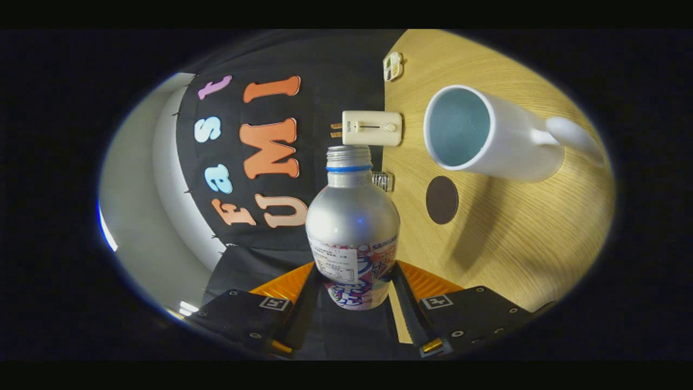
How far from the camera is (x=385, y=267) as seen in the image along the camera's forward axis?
114 millimetres

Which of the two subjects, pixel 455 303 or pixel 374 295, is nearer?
pixel 455 303

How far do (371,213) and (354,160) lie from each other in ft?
0.118

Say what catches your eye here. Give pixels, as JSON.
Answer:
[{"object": "wooden table", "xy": [520, 238]}]

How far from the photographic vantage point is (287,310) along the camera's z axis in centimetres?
6.8

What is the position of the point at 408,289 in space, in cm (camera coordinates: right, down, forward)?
(3.6, 6.1, 9.2)

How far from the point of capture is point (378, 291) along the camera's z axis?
0.405 ft

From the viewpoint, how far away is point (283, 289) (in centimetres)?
9.3

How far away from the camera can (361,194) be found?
0.101m

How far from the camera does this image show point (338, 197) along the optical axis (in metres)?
0.101

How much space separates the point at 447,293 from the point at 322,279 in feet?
0.304

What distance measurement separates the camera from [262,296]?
7.5 centimetres

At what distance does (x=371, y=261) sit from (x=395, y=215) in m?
0.037

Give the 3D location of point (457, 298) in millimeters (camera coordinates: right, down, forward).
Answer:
(55, 57, 66)

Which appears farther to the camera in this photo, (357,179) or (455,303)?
(357,179)

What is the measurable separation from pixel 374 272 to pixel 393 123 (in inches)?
14.27

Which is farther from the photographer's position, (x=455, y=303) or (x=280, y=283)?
(x=280, y=283)

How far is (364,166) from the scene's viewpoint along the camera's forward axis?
10.1cm
